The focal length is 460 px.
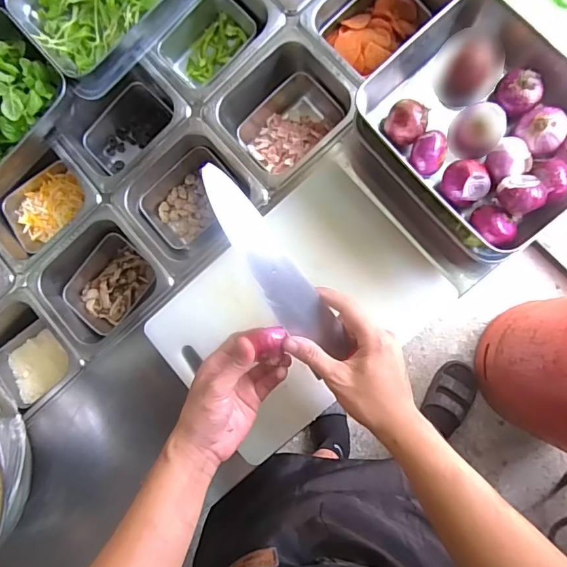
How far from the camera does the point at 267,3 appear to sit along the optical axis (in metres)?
0.659

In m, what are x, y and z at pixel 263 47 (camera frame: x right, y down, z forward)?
(-0.030, -0.324, 0.657)

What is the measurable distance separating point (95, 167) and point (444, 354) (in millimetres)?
1088

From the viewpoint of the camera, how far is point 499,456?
132.9 centimetres

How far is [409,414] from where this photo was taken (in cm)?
43.4

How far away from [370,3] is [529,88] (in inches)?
11.81

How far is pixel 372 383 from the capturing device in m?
0.437

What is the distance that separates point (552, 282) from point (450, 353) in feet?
1.093

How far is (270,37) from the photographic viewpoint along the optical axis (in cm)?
65.5

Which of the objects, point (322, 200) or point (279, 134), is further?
point (279, 134)

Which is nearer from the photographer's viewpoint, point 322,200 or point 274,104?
point 322,200

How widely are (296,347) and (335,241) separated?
215mm

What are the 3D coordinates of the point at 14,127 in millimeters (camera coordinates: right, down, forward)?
(-374, -215, 628)

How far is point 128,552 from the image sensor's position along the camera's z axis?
39.4cm

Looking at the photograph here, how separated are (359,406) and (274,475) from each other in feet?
1.182

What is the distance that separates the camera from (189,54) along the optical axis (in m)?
0.757

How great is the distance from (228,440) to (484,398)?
1.046 meters

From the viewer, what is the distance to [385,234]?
2.002 feet

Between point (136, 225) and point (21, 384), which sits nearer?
point (136, 225)

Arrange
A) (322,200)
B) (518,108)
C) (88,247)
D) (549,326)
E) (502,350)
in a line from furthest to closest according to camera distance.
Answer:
(502,350), (549,326), (88,247), (322,200), (518,108)

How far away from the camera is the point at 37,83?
645mm

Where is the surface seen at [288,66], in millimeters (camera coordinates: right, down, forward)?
(4, -305, 674)

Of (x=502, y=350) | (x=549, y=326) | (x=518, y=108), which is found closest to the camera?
(x=518, y=108)
